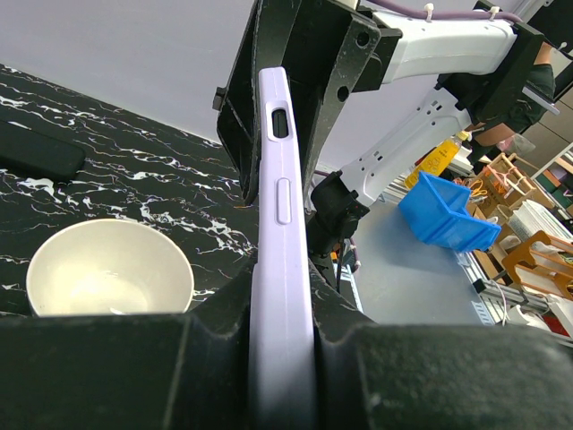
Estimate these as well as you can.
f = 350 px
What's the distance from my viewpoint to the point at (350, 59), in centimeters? ~21.2 centimeters.
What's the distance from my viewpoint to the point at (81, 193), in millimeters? ~492 millimeters.
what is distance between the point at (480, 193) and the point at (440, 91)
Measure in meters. ~3.405 meters.
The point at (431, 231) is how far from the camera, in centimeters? ~84.0 centimeters.
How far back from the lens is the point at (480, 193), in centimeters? ~343.5 centimeters.
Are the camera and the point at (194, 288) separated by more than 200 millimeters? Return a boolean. True
